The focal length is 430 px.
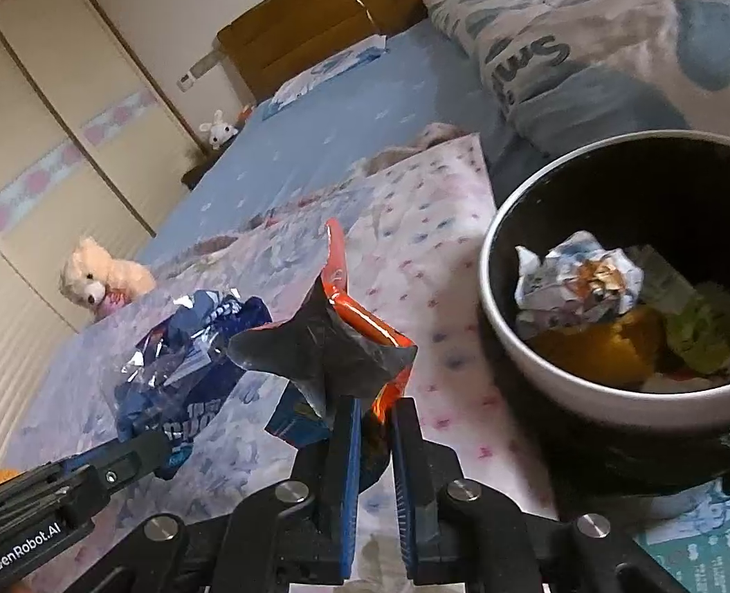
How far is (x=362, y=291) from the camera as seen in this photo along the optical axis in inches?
12.01

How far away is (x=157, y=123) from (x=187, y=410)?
2.692 metres

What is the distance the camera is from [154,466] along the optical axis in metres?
0.170

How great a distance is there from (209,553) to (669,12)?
1.645ft

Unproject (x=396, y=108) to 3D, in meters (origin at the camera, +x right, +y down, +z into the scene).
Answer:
(0.073, -0.435, 0.917)

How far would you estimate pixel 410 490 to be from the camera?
0.078m

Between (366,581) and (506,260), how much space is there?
185 mm

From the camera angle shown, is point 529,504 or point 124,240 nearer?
point 529,504

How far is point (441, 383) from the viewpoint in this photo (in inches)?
8.21

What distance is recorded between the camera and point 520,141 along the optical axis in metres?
0.481

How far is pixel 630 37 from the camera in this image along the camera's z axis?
0.947 ft

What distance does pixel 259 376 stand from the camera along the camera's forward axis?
0.298 m

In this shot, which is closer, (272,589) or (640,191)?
(272,589)

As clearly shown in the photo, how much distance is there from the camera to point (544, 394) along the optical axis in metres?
0.174

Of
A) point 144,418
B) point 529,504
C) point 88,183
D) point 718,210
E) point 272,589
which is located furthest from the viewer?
point 88,183

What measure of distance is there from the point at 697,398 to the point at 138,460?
0.228 meters

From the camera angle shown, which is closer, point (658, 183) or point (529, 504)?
point (529, 504)

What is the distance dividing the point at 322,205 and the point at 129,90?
8.089 feet

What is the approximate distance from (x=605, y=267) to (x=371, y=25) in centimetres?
223.5

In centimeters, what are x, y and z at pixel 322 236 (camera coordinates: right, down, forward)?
(-4.2, -5.8, 41.0)

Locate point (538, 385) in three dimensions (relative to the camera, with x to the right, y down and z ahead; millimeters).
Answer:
(75, 39, 172)

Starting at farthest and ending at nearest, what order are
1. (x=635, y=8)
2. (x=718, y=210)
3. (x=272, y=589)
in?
1. (x=635, y=8)
2. (x=718, y=210)
3. (x=272, y=589)

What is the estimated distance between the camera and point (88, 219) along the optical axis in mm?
1745
